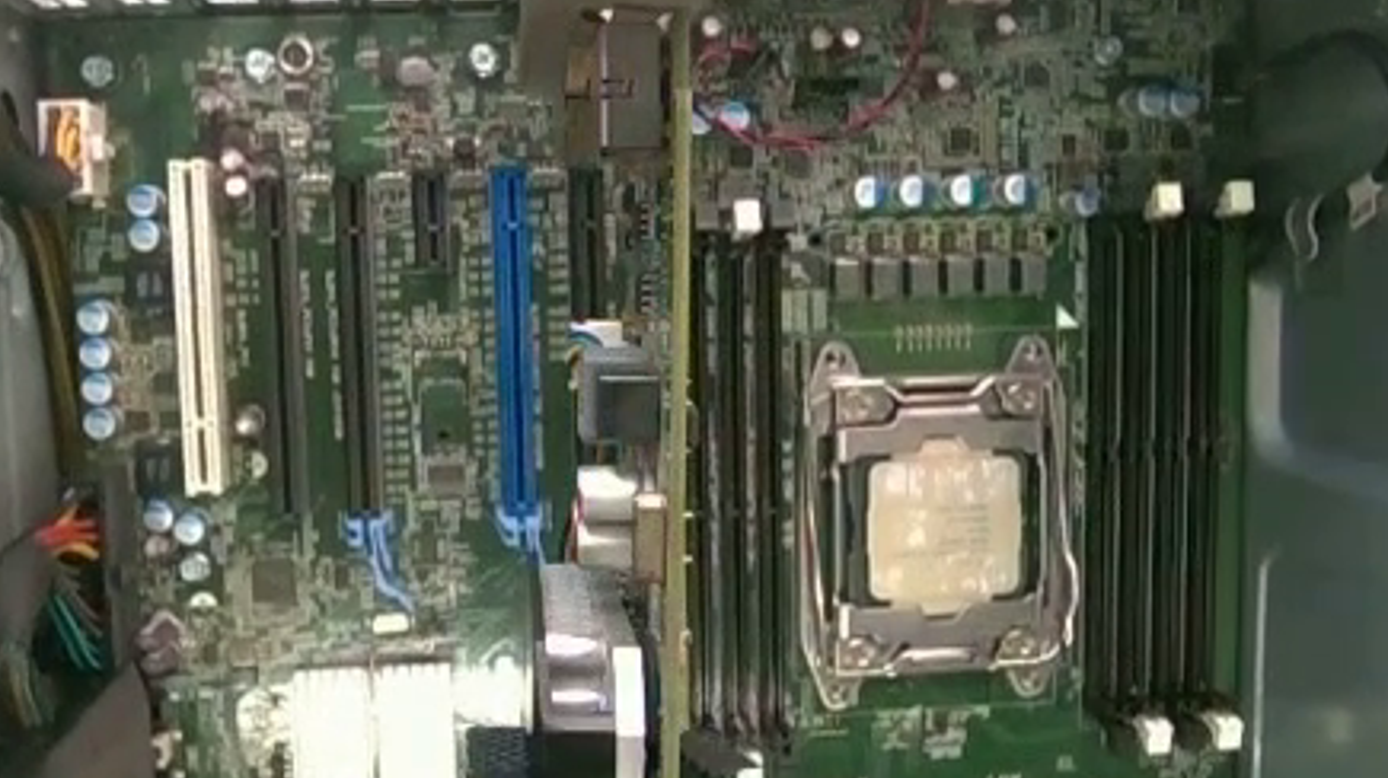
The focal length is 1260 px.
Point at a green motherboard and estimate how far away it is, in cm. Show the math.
Pixel: (394, 234)
Opposite edges: (87, 413), (1235, 425)
Size in pixels = √((1235 - 87)² + (425 - 413)²) = 1148 px
Actual size ≈ 31.5 cm
Distance = focal length × actual size / size in pixels = 1260 × 31.5 / 1148 = 34.6 cm
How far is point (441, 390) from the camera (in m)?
0.338
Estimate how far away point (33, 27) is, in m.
0.321
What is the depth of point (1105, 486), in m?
0.349
